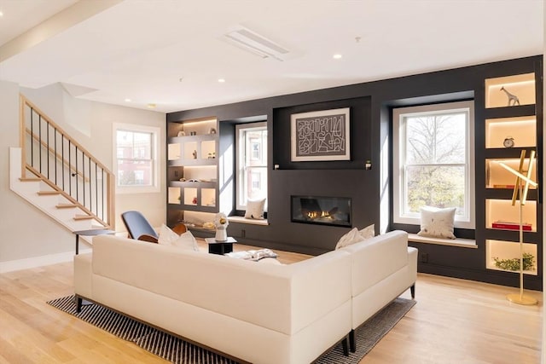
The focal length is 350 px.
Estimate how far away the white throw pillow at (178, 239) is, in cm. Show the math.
Opposite edges: (158, 233), (197, 243)
Actual size ≈ 34.3 cm
Size in pixels = √((197 - 158)² + (243 - 233)²) = 40 px
Depth = focal length × actual size / size in pixels = 350 × 34.3 / 40 = 300.1 cm
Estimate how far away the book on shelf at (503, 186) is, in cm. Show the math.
Opposite edges: (493, 186), (514, 186)
Actual size ≈ 25.9 cm
Size in pixels = 514 - 493 = 21 px
Depth = focal length × actual size / size in pixels = 350 × 25.9 / 21 = 431.7 cm
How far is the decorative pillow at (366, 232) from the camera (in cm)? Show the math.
Opposite edges: (358, 232), (374, 225)
Actual size ≈ 16.4 cm
Size in pixels = √((374 - 358)² + (232 - 225)²) = 17 px
Depth = focal length × actual size / size in pixels = 350 × 16.4 / 17 = 337.6 cm
